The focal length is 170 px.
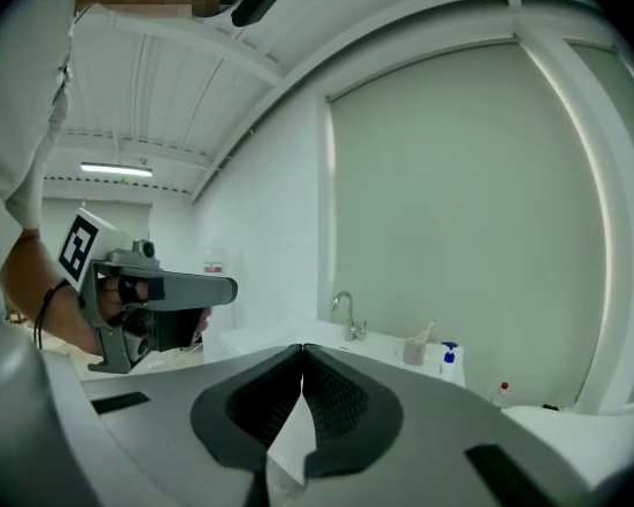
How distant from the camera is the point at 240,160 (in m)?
2.050

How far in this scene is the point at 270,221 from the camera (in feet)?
4.772

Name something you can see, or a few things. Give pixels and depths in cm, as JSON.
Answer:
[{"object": "soap bottle", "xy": [448, 354], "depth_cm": 39.8}]

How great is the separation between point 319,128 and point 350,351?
4.892ft

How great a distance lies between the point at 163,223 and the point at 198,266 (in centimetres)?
142.9

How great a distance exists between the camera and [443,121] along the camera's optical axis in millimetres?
744

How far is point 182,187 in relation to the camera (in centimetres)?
336.2

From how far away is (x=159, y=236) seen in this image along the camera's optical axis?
10.264 feet

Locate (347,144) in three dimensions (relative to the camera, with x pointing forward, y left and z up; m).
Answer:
(1.182, -0.238, 0.825)

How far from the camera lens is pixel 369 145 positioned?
1067mm

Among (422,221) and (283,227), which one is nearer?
(422,221)

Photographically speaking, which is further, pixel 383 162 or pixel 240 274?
pixel 240 274

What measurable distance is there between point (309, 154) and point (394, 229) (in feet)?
2.643

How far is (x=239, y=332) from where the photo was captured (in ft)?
2.826

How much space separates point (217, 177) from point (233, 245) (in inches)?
66.82

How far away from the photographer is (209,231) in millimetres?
2750

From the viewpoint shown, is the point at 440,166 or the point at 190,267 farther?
the point at 190,267

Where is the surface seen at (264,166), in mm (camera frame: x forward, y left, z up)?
(1593, 519, 886)
